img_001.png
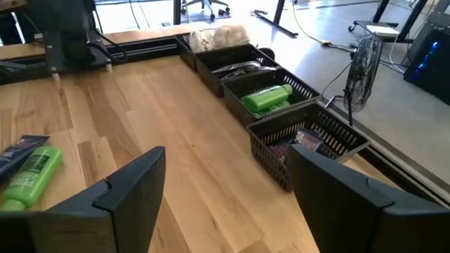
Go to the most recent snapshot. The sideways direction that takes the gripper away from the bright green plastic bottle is right.
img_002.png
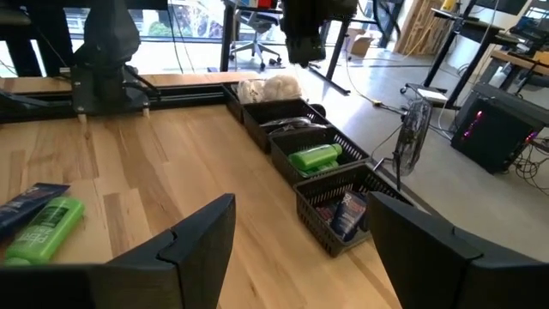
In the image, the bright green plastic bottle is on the left.
